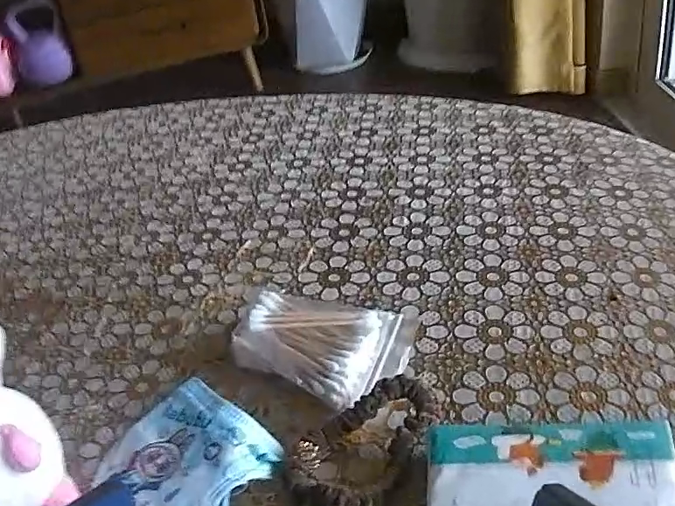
[request] Which side of centre, left or right, is the only one the blue face mask at 193,467 is absent from?
[reply] right
[request] If the blue face mask at 193,467 is dragged toward the brown scrunchie at 359,451, which side of the blue face mask at 193,467 trails, left or right?
[reply] left
